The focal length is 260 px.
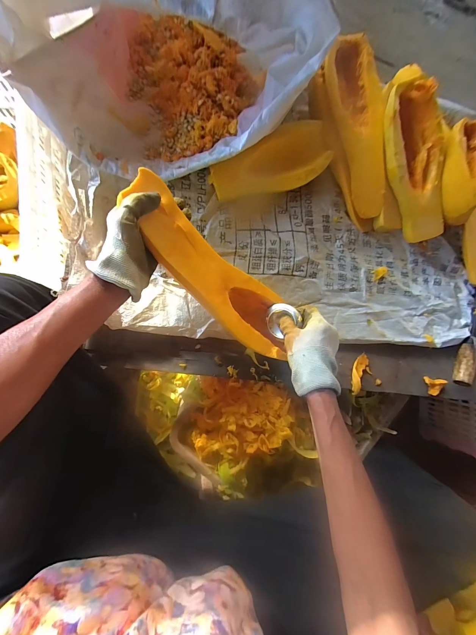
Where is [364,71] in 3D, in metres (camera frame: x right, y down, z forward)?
(0.209, -0.407, 0.427)

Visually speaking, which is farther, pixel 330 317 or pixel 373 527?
pixel 330 317

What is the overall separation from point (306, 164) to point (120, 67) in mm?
334

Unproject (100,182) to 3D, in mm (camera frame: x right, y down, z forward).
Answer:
(-228, -224, 428)

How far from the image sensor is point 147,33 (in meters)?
0.418

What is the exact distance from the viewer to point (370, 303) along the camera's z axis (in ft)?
1.640

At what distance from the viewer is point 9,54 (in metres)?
0.312

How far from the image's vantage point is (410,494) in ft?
1.316

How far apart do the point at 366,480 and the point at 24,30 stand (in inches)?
26.68

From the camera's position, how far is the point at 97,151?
401 mm

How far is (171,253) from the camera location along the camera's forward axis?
34.1 centimetres

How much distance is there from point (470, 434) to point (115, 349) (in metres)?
0.904

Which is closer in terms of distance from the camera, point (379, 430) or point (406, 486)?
point (406, 486)

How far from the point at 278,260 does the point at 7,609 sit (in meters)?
0.485

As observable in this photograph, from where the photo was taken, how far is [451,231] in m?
0.534

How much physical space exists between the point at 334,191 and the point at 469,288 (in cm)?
34.1

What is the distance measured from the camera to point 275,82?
368mm

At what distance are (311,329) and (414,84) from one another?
41.6cm

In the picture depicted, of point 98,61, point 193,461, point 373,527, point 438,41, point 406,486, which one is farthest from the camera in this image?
point 438,41

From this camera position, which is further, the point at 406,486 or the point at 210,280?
the point at 406,486

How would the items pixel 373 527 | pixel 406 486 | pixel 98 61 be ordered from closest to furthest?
1. pixel 373 527
2. pixel 98 61
3. pixel 406 486

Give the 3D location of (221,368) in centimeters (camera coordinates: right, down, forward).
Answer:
(-3.0, 9.0, 45.2)

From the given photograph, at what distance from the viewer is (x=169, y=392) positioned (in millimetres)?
743
